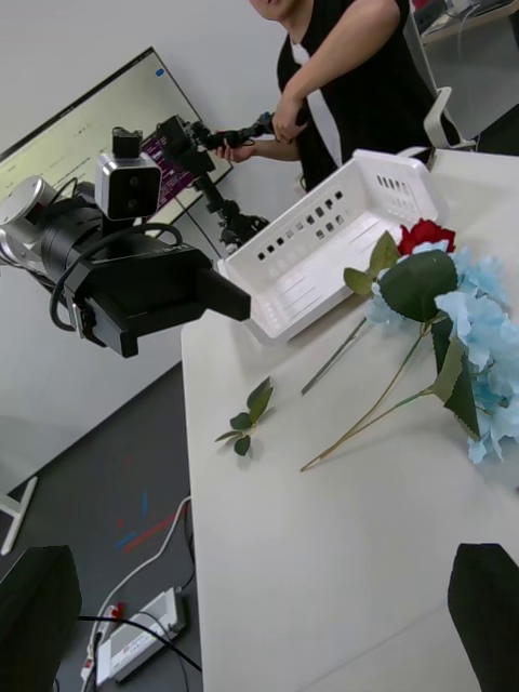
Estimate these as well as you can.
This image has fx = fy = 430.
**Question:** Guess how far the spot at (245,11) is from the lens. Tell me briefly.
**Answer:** 2.05 m from the camera.

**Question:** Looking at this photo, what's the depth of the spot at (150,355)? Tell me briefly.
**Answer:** 2.84 m or so.

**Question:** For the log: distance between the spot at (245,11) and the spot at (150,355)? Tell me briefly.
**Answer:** Approximately 1.98 m.

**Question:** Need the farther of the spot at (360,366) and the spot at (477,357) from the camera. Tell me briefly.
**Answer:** I think the spot at (360,366).

